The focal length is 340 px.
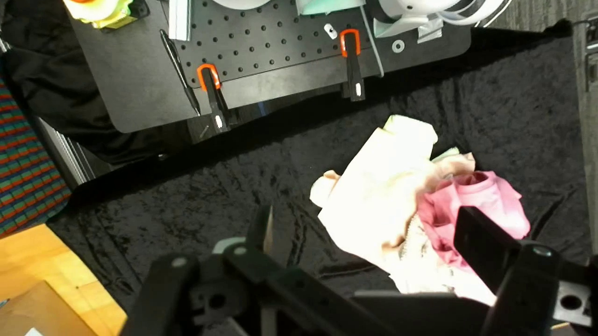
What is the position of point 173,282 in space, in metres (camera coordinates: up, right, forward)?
(-0.032, -0.037, 0.098)

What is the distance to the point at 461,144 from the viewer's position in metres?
0.60

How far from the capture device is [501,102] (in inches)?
22.65

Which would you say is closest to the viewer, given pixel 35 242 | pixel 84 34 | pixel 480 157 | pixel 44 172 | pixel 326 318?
pixel 326 318

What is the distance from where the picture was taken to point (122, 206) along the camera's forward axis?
0.63 metres

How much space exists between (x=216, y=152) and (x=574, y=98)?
0.62m

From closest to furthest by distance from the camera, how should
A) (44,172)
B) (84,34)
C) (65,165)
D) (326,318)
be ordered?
1. (326,318)
2. (84,34)
3. (44,172)
4. (65,165)

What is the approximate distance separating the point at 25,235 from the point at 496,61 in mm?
904

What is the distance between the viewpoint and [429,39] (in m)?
0.54

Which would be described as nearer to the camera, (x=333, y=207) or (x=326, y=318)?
(x=326, y=318)

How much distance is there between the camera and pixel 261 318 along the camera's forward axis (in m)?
0.10

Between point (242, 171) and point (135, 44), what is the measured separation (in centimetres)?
26.2

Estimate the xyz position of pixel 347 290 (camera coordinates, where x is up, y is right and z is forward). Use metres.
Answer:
(-0.243, 0.094, 0.696)

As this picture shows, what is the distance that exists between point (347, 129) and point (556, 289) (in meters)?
0.51

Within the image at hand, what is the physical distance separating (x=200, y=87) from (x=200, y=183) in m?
0.17

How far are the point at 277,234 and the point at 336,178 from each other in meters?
0.16

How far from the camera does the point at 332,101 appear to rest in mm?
651

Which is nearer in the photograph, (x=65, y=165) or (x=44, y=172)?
(x=44, y=172)

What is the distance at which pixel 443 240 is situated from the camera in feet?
1.72

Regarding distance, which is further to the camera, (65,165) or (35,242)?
(65,165)

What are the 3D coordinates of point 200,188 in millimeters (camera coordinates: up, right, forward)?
(-33, -183, 620)

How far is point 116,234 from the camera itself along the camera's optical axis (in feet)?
2.15

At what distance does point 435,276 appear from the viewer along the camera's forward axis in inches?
24.20
